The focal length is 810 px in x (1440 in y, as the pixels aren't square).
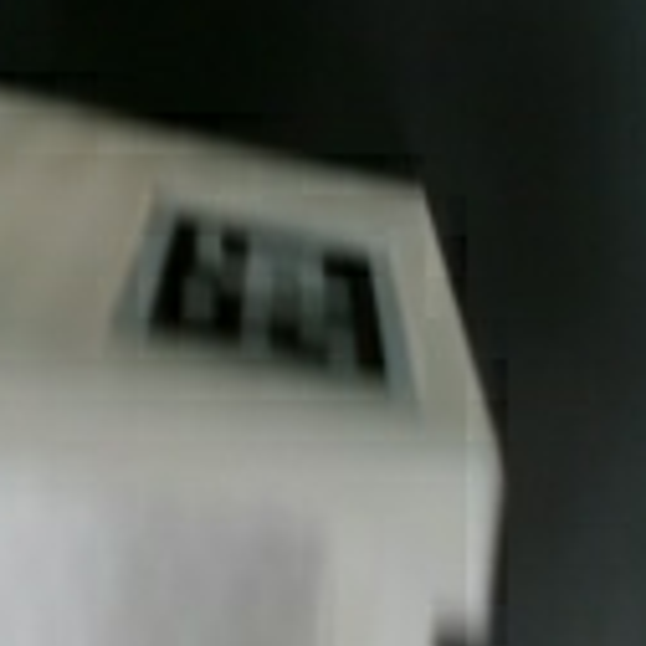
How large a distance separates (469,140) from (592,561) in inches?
1.48

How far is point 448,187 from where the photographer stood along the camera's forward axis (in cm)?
10.0

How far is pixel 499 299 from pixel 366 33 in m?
0.026

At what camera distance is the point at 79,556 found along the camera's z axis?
4.15 inches

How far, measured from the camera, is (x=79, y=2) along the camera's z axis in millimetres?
95

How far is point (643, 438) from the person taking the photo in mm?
106

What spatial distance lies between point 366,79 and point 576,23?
25mm

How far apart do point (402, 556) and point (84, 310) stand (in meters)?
0.026

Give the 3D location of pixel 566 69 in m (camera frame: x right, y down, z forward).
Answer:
(0.029, -0.017, 0.097)

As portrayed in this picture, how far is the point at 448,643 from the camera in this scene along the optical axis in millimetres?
111

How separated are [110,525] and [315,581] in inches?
1.05

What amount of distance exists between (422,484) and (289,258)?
2.5cm

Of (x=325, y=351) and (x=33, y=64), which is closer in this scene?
(x=325, y=351)

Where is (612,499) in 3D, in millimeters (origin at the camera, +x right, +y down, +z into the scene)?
(39, 13, 107)

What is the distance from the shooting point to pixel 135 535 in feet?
0.344

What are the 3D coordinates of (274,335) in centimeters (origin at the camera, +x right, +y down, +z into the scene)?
(-0.4, 0.1, 6.5)

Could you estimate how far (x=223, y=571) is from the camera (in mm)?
106

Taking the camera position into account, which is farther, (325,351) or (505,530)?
(505,530)

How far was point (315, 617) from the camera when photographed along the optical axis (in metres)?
0.108

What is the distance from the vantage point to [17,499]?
10.4 centimetres
